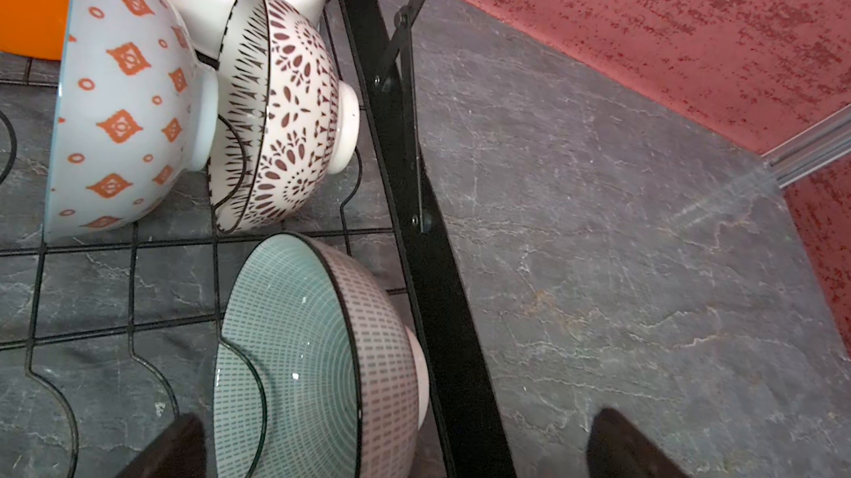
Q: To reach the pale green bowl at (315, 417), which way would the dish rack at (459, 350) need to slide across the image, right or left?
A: left
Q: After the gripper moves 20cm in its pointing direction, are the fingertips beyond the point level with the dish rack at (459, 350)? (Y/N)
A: Y.
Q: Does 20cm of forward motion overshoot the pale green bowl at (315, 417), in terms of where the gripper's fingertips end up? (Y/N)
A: Y.
